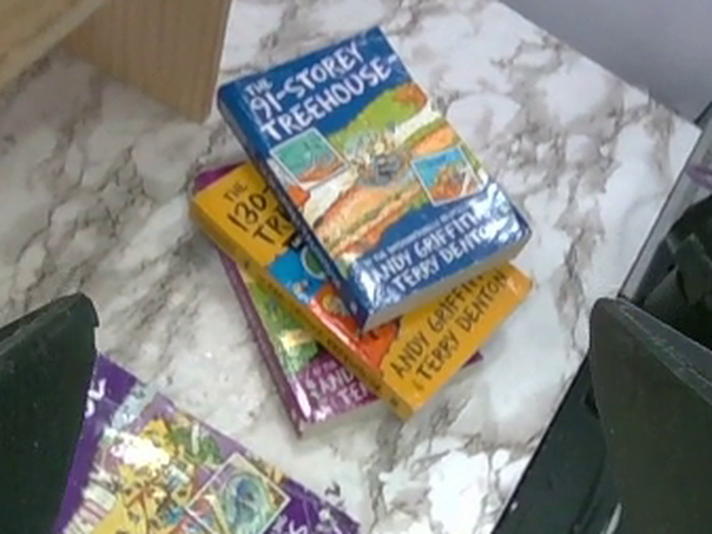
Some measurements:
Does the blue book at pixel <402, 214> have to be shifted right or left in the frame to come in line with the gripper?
left
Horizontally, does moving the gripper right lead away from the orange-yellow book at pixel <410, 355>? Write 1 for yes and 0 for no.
0
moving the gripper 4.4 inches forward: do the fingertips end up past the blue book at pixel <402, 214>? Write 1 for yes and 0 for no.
0
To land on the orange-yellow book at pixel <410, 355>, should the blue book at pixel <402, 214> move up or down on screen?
down
